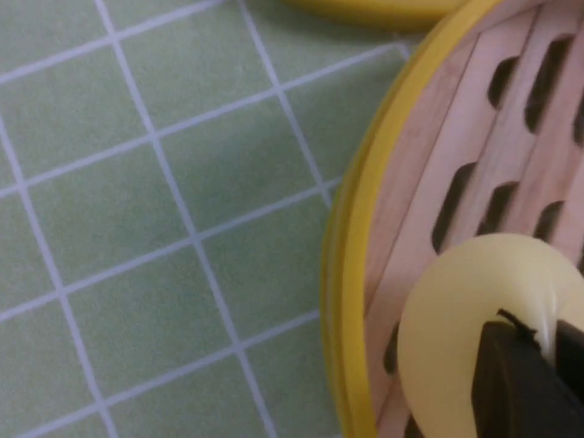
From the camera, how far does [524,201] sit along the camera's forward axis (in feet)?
0.540

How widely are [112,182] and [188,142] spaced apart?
0.030 m

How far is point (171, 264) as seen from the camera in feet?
0.620

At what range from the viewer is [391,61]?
0.201 m

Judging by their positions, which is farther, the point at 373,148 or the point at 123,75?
the point at 123,75

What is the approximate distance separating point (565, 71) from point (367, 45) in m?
0.068

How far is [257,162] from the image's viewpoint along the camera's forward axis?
19.6cm

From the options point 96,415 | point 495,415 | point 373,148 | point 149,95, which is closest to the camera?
point 495,415

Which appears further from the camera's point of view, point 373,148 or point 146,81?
point 146,81

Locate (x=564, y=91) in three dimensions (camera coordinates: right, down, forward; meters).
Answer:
(0.087, -0.041, 0.173)

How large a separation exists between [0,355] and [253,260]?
8.8 centimetres

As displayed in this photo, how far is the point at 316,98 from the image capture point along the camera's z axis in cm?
20.0

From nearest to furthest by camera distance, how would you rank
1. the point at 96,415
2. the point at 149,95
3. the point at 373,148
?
the point at 373,148 < the point at 96,415 < the point at 149,95

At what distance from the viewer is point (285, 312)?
18.6 cm

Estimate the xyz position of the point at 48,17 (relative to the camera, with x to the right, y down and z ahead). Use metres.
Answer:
(-0.089, -0.074, 0.206)

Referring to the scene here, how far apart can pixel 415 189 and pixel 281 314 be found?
0.063 metres

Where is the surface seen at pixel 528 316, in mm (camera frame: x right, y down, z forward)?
(48, 20, 111)

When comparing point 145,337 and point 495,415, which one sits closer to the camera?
point 495,415

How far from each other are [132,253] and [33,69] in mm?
77

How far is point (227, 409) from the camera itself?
7.09 inches

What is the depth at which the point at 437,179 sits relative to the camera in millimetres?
160

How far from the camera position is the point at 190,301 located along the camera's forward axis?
187 millimetres

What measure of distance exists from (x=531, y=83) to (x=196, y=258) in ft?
0.403
